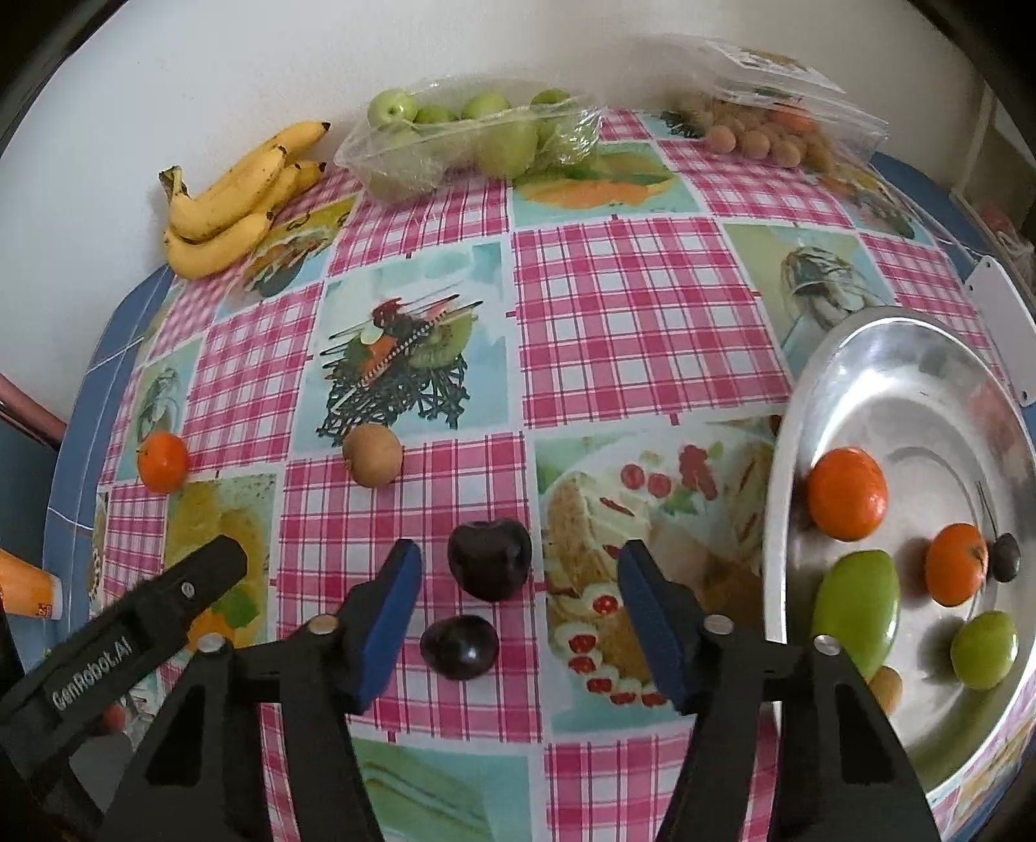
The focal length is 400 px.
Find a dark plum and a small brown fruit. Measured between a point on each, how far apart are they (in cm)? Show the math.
Dark plum: pixel (458, 647), depth ≈ 11.4 cm
Small brown fruit: pixel (372, 451), depth ≈ 14.3 cm
Gap across the image ≈ 7.1 cm
Depth gap = 14.3 - 11.4 = 2.9 cm
Distance = √(gap across the image² + depth gap²) = √(7.1² + 2.9²) = 7.7 cm
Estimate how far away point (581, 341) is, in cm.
17.0
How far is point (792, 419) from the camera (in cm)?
10.9
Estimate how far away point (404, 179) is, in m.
0.21
